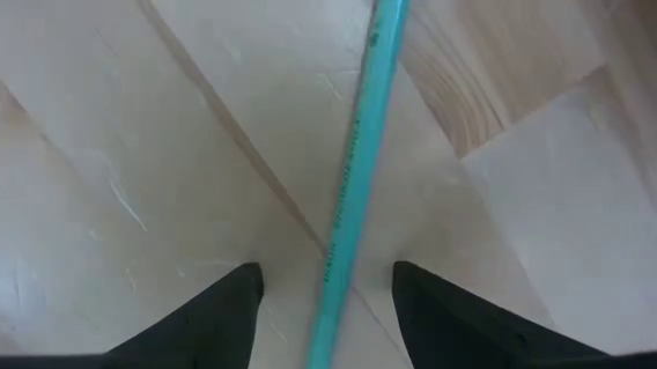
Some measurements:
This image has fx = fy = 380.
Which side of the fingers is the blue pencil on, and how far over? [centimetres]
Taken left-right from the claw, the blue pencil is located 0.6 cm to the right.
